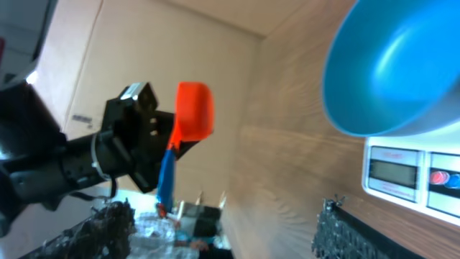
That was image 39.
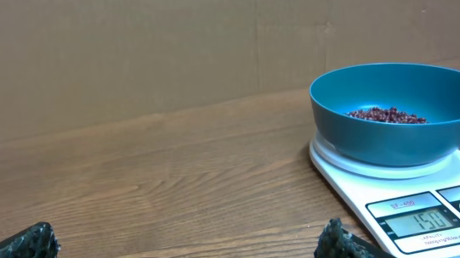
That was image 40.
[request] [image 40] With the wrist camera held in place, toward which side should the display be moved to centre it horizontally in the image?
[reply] left
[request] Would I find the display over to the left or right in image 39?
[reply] right
